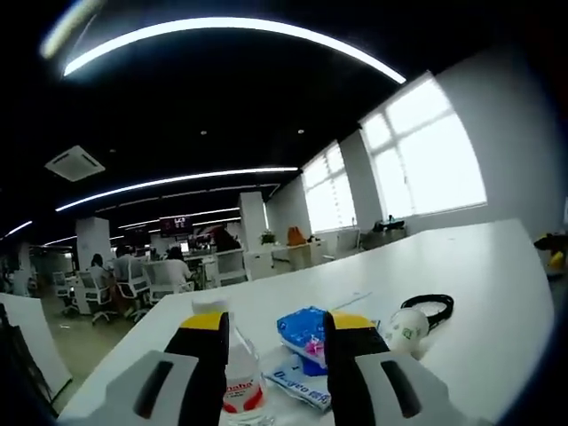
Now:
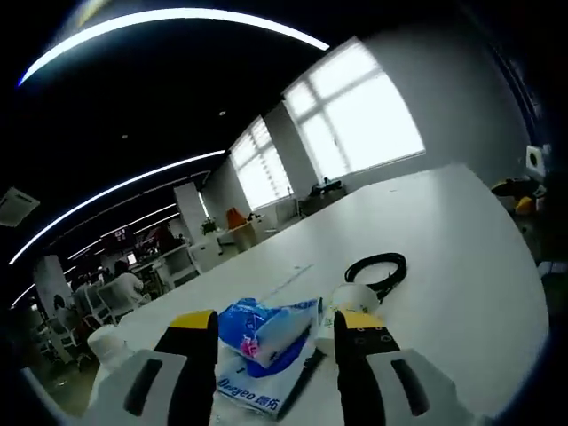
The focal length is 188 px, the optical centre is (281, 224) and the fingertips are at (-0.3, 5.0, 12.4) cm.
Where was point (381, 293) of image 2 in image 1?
[430, 326]
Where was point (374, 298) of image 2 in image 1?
[424, 328]
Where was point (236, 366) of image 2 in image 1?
[292, 363]
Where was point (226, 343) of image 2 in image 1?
[288, 342]
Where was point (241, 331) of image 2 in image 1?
[311, 332]
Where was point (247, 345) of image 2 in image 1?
[313, 345]
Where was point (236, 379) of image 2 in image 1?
[291, 374]
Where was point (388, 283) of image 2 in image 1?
[435, 319]
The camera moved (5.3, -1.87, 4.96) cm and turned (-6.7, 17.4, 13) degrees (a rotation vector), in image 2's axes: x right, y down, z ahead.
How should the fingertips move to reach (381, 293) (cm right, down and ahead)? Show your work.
Same point in image 1: (430, 326)
Lens distortion: too large to triangulate
Estimated depth ≈ 27.3 cm
Right of the camera ≈ 17.1 cm
Down from the camera ≈ 11.8 cm
Offset = (right, down, depth) - fingertips = (17.1, 11.8, 27.3) - (-0.3, 5.0, 12.4) = (17.4, 6.8, 14.9) cm
If I closed now, would that point be between the fingertips? no
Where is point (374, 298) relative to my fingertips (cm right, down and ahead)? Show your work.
Same point in image 1: (424, 328)
Lens distortion: too large to triangulate
Estimated depth ≈ 21.4 cm
Right of the camera ≈ 12.3 cm
Down from the camera ≈ 9.9 cm
Offset = (right, down, depth) - fingertips = (12.3, 9.9, 21.4) - (-0.3, 5.0, 12.4) = (12.6, 4.9, 9.0) cm
If I closed now, would that point be between the fingertips? no
